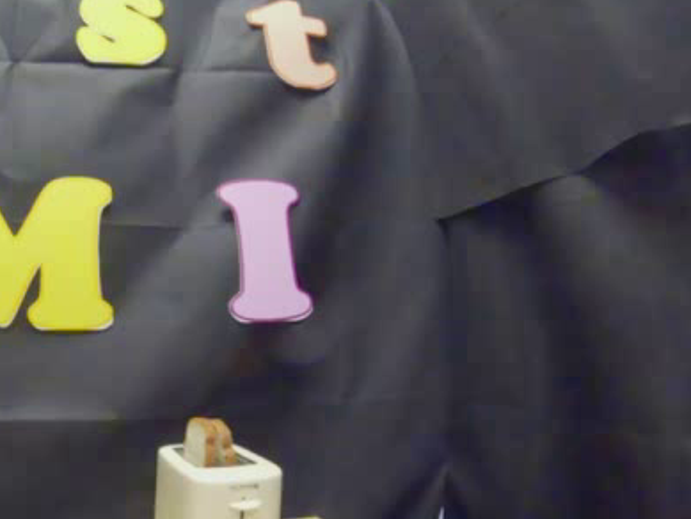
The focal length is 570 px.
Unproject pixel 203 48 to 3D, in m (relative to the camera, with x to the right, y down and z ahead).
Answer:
(-0.234, -0.469, 1.022)

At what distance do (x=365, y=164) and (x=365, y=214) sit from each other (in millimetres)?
115

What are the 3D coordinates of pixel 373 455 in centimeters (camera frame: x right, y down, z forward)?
(7.5, 39.7, 100.1)

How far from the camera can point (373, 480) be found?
3.250 ft

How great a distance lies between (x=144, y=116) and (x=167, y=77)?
106 mm

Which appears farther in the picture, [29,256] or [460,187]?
[460,187]

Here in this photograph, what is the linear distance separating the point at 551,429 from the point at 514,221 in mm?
387

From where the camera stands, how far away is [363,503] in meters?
0.97

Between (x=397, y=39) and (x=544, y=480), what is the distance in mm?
1021

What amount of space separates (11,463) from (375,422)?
0.64 meters

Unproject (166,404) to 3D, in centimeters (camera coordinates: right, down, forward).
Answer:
(-28.2, 26.9, 86.5)

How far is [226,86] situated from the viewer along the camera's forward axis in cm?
102.2

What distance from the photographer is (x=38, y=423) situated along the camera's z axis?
75.9cm

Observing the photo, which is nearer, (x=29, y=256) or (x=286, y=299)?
(x=29, y=256)

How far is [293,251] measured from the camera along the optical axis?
1.02m

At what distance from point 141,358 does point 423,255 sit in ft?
1.88

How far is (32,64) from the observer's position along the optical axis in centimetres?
86.5

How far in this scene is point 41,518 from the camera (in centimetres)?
72.4

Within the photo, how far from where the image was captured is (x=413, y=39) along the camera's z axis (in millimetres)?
1184

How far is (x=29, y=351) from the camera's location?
780mm
